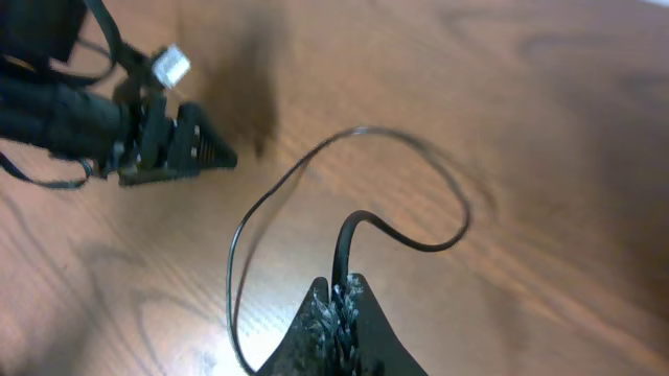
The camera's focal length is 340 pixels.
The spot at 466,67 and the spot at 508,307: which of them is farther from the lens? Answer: the spot at 466,67
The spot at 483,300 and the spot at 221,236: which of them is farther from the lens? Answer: the spot at 221,236
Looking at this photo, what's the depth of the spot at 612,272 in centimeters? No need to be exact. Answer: 30 cm
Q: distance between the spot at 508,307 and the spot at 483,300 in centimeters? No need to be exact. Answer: 2 cm
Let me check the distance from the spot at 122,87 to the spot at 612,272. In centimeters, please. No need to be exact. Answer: 47 cm
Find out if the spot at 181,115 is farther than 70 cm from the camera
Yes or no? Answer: no
